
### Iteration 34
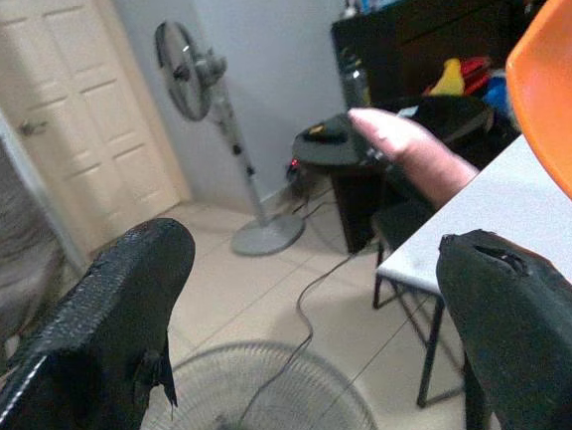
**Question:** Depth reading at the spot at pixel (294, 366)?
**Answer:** 64.8 centimetres

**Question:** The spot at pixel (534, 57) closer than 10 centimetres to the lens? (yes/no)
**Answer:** No

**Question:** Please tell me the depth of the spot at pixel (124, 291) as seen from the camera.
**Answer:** 6.7 centimetres


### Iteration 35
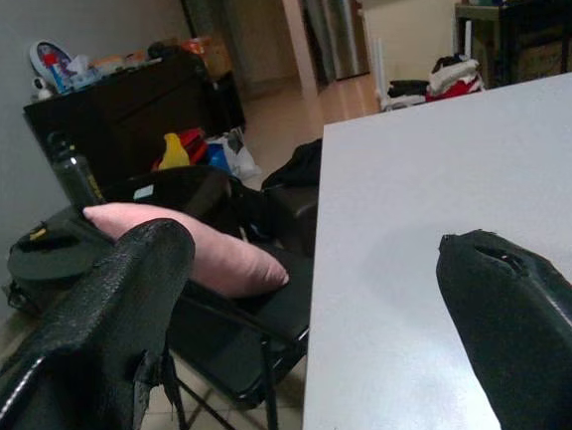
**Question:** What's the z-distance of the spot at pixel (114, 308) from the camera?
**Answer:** 6.5 centimetres

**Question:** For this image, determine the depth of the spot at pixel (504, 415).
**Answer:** 7.7 centimetres


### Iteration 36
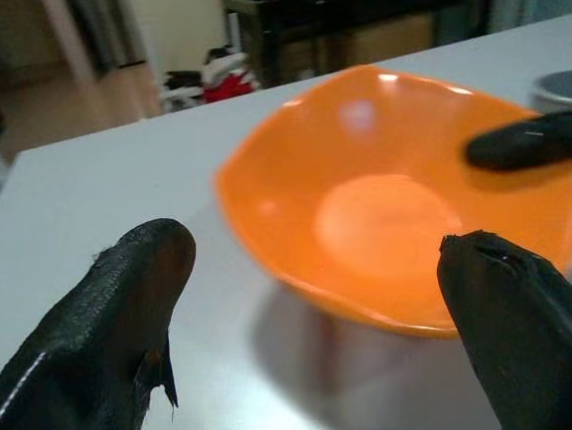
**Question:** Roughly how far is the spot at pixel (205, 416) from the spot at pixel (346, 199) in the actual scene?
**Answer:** 16.5 centimetres

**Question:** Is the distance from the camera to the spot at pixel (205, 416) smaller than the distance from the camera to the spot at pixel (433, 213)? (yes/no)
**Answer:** Yes

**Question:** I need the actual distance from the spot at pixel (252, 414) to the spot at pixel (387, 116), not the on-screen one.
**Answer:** 21.8 centimetres

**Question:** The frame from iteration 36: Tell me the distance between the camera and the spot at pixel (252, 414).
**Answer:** 20.9 centimetres

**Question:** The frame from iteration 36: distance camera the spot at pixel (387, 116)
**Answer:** 30.0 centimetres

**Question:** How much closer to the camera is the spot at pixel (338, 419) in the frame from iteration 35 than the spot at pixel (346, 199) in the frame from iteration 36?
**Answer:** 4.3 centimetres

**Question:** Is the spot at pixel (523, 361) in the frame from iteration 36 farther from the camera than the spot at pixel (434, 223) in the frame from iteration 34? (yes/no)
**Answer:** No

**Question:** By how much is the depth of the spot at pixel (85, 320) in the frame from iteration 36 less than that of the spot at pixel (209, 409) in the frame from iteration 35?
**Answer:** 93.6 centimetres

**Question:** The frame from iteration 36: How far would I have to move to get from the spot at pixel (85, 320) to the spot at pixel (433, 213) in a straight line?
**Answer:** 25.0 centimetres

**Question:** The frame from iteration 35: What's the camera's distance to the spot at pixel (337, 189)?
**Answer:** 53.2 centimetres

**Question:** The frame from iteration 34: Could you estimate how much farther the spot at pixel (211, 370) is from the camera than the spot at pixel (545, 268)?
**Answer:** 57.5 centimetres

